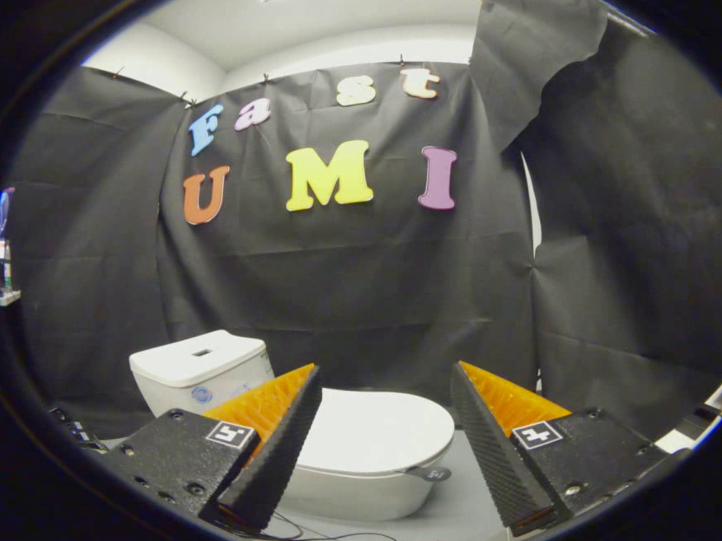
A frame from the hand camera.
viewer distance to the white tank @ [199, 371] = 43.1 cm.
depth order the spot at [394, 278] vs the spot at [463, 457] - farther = The spot at [394, 278].
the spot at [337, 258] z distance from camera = 112.0 cm.
